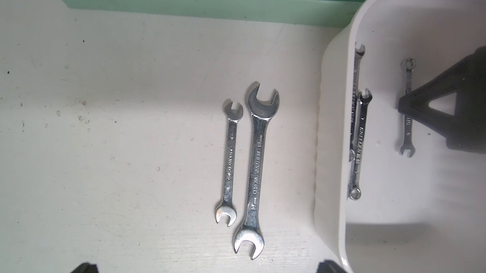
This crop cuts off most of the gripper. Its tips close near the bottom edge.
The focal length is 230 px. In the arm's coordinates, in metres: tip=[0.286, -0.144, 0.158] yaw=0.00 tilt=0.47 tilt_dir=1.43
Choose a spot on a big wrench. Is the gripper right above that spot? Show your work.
Big wrench: pixel (355, 191)
Going straight down, the gripper lands at: (200, 191)
Gap right in the picture ≈ 0.170 m
Gap up in the picture ≈ -0.001 m
Picture right, in the arm's axes = (cos(yaw), sin(yaw)) = (cos(0.00), sin(0.00)) = (1.000, 0.000)
Picture up, in the arm's axes = (-sin(yaw), cos(yaw)) = (0.000, 1.000)
Move = gap right * picture right + gap up * picture up = 0.170 * (1.000, 0.000) + (-0.001) * (0.000, 1.000) = (0.170, -0.001) m
New position = tip + move = (0.286, -0.144) + (0.170, -0.001) = (0.456, -0.145) m
Distance to move = sqrt(0.170^2 + (-0.001)^2) = 0.170 m
Lined up (within 0.02 m)? 0.170 >= 0.02, so no
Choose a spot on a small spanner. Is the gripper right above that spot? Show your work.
Small spanner: pixel (409, 63)
Going straight down, the gripper lands at: (200, 191)
Gap right in the picture ≈ 0.232 m
Gap up in the picture ≈ 0.132 m
Picture right, in the arm's axes = (cos(yaw), sin(yaw)) = (cos(0.00), sin(0.00)) = (1.000, 0.000)
Picture up, in the arm's axes = (-sin(yaw), cos(yaw)) = (0.000, 1.000)
Move = gap right * picture right + gap up * picture up = 0.232 * (1.000, 0.000) + 0.132 * (0.000, 1.000) = (0.232, 0.132) m
New position = tip + move = (0.286, -0.144) + (0.232, 0.132) = (0.518, -0.012) m
Distance to move = sqrt(0.232^2 + 0.132^2) = 0.267 m
Lined up (within 0.02 m)? 0.267 >= 0.02, so no
